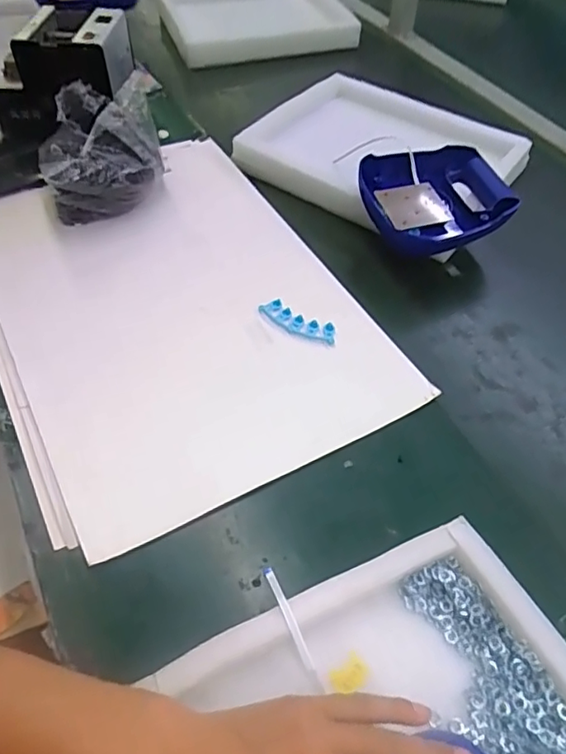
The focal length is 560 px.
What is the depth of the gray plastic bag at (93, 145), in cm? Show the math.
Opposite edges: (81, 81), (81, 224)
Physical span ≈ 18.6 cm
Apparent span = 224 - 81 = 143 px
Depth = focal length * physical span / apparent span = 560 * 18.6 / 143 = 72.8 cm
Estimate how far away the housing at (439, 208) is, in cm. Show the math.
Opposite edges: (362, 201), (520, 201)
Physical span ≈ 20.5 cm
Apparent span = 520 - 362 = 158 px
Depth = focal length * physical span / apparent span = 560 * 20.5 / 158 = 72.7 cm
